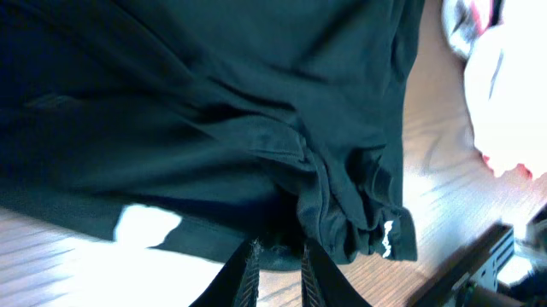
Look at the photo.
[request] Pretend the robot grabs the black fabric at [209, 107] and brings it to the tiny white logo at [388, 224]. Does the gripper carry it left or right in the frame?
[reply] Right
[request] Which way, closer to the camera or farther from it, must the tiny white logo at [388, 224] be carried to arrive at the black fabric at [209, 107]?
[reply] Closer
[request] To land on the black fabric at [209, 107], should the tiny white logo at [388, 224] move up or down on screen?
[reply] Up
